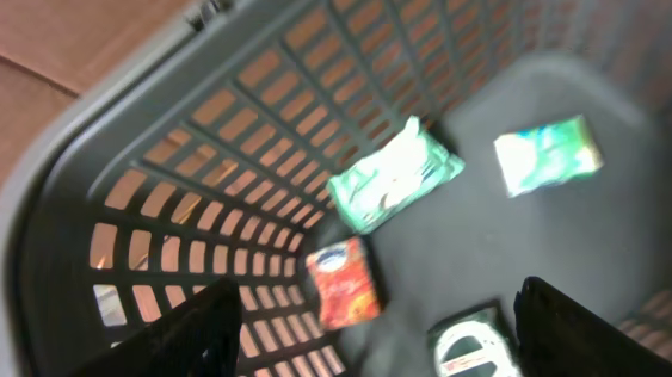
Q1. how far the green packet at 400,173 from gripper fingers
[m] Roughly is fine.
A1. 0.26 m

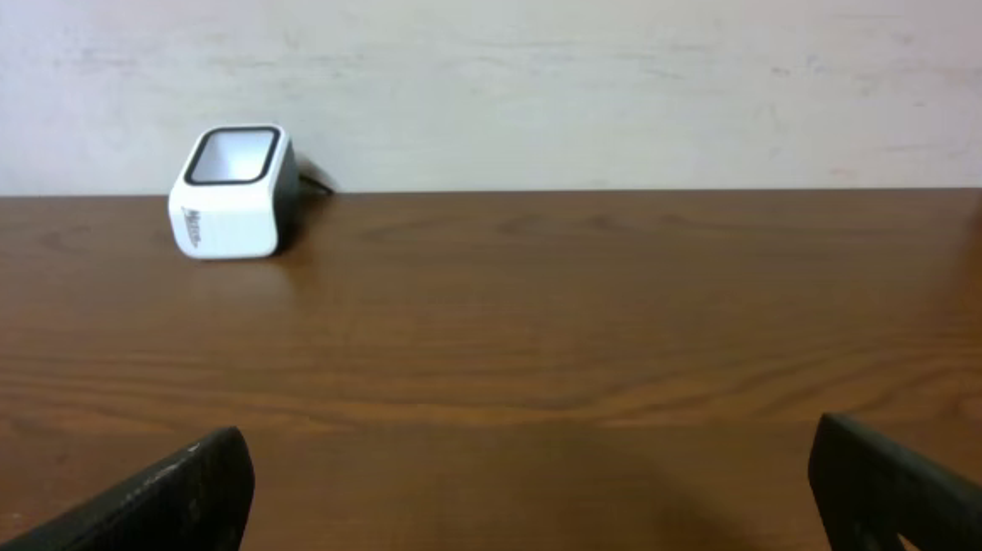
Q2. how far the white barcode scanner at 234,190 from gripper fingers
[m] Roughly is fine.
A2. 0.45 m

